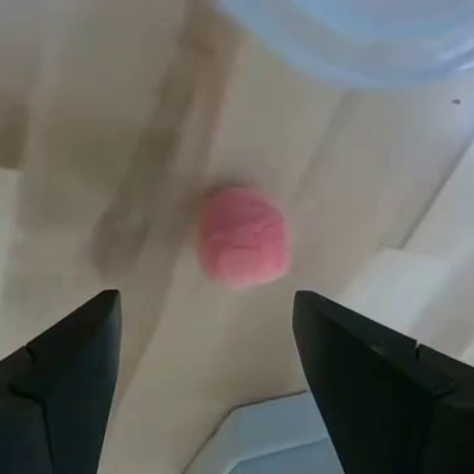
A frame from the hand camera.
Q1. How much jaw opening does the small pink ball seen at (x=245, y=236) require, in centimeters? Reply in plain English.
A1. The small pink ball seen at (x=245, y=236) is approximately 2.9 centimetres in width.

